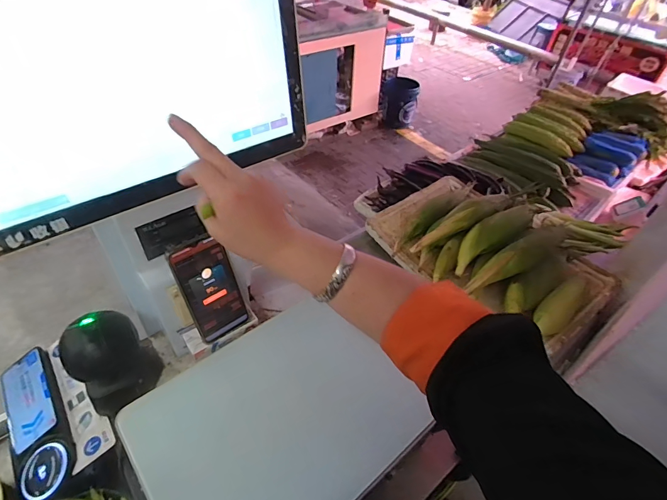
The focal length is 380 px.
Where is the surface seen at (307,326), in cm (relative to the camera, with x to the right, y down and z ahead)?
(-4.3, 12.7, 62.5)

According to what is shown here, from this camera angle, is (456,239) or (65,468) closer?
(65,468)

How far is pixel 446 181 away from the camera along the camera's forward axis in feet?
3.770

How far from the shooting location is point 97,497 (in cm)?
52.9

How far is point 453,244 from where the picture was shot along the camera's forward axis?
929mm

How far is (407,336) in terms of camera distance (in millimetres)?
356

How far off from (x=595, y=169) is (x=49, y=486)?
1919 mm

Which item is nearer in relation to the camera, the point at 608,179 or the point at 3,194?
the point at 3,194

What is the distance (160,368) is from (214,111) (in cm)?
40.6

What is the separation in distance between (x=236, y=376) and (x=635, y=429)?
561 mm

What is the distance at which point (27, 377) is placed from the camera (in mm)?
616

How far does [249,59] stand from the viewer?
0.425m

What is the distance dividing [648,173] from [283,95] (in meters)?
1.910

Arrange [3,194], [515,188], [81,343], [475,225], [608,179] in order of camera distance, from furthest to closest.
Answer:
[608,179] > [515,188] > [475,225] > [81,343] > [3,194]

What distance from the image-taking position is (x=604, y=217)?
1.509 m

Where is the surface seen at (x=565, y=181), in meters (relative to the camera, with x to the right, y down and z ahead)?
(0.895, -0.265, 1.466)

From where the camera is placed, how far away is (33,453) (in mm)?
541

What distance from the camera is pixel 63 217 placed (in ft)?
1.206

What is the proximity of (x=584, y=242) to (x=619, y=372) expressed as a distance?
0.619 meters

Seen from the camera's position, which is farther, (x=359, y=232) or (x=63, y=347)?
(x=359, y=232)

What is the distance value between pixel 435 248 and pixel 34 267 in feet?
6.847

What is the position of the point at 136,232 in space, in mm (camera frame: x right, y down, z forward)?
(-242, -21, 466)

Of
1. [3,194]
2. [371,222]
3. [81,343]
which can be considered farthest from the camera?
[371,222]
